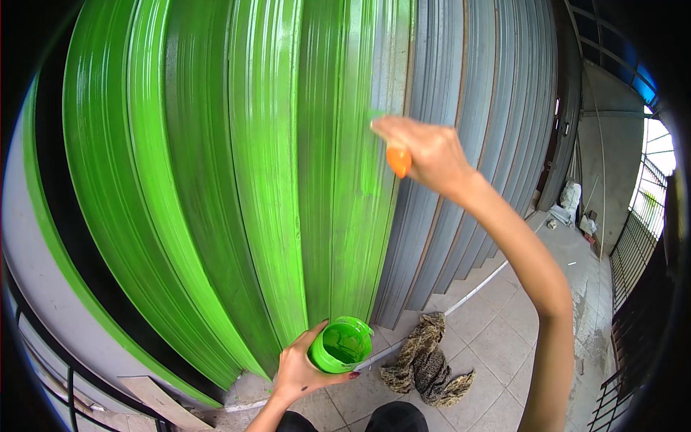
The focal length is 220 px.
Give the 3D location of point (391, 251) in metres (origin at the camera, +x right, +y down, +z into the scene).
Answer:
(0.130, 0.075, 0.582)

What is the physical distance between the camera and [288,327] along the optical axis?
1.592 ft

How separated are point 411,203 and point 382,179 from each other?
156 mm

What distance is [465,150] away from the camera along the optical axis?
1.597 feet

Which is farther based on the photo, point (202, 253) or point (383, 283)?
point (383, 283)

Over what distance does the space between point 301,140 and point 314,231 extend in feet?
0.519

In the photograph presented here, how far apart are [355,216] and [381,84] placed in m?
0.240

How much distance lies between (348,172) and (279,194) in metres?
0.130

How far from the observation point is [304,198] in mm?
311

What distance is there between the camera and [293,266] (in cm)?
35.9

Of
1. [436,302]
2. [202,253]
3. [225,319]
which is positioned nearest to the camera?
[202,253]

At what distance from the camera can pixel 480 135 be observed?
45.7 centimetres

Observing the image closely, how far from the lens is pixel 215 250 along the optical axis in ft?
0.953

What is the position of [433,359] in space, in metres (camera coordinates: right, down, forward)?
(0.310, 0.465, 0.609)

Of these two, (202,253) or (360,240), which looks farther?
(360,240)

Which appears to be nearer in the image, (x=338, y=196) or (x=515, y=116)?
(x=338, y=196)

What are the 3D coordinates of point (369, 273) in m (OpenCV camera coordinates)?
(0.058, 0.113, 0.491)

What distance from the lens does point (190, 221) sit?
0.236m

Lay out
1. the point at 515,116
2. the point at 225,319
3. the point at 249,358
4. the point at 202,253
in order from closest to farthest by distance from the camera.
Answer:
the point at 202,253 < the point at 225,319 < the point at 249,358 < the point at 515,116

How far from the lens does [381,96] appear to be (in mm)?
298

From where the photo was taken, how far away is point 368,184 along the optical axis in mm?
379

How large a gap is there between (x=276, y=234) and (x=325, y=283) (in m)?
0.203

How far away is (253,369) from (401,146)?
0.659 meters
